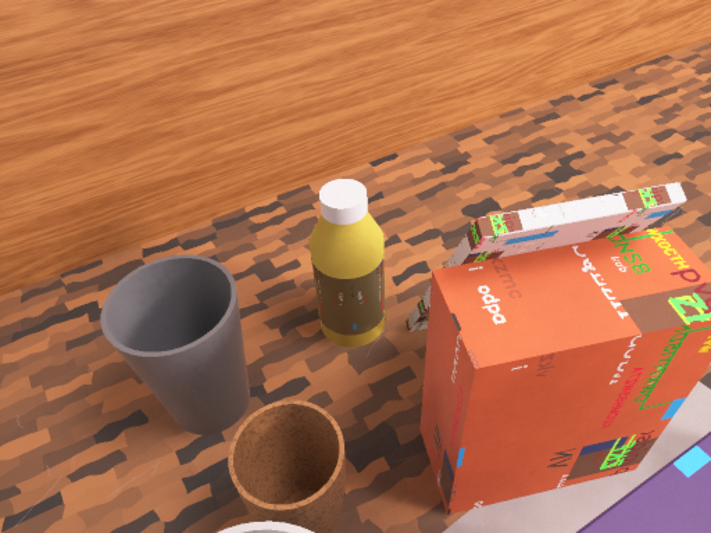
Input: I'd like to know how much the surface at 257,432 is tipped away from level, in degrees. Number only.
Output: 89
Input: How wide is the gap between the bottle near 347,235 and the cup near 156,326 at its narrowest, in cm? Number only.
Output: 6
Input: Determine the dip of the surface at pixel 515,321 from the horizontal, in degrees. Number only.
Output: 0
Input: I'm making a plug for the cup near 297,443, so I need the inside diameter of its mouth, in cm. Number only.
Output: 5
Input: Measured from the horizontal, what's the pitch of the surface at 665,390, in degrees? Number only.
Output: 90
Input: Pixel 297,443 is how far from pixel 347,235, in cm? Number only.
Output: 13
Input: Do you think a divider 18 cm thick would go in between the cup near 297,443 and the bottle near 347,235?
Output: No
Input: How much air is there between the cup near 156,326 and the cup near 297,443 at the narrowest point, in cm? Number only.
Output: 5
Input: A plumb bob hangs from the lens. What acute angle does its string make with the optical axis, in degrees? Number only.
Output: 44
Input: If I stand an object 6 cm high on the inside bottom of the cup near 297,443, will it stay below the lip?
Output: Yes
